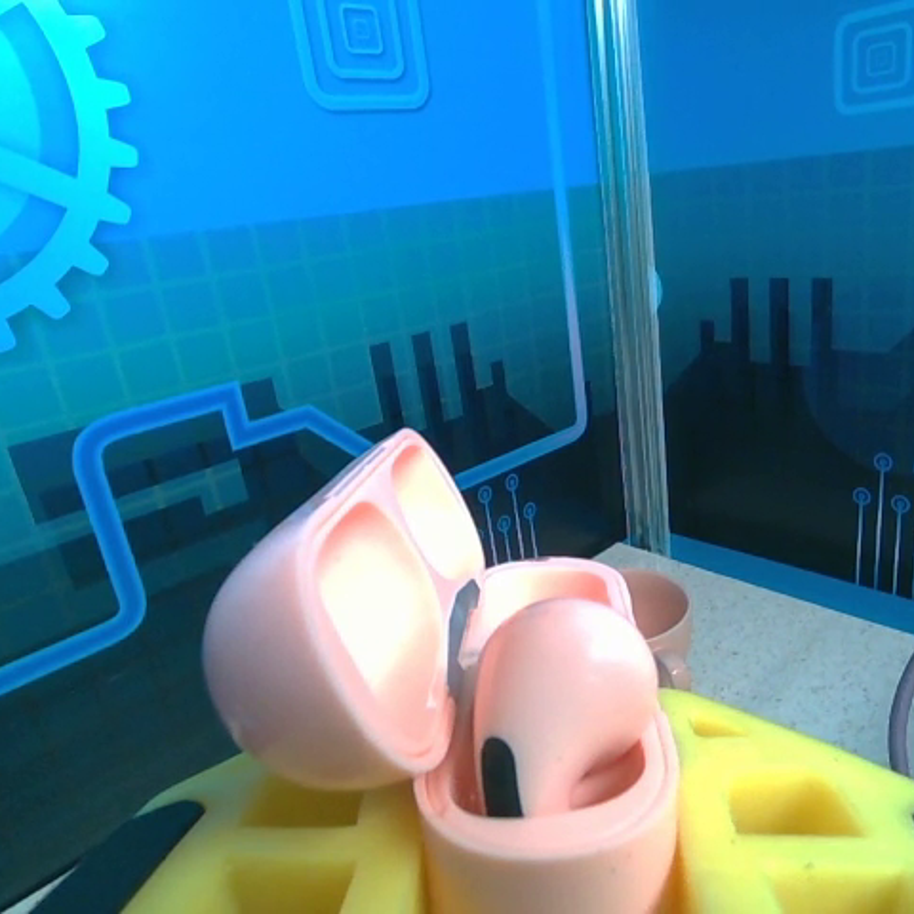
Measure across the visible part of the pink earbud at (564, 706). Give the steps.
Physical span ≈ 1.6 cm
Opposite edges: (475, 710), (655, 702)
Span in the image = sqrt((655 - 475)^2 + (710 - 702)^2) = 180 px
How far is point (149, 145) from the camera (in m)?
0.48
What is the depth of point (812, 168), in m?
0.65
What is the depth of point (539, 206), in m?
0.73
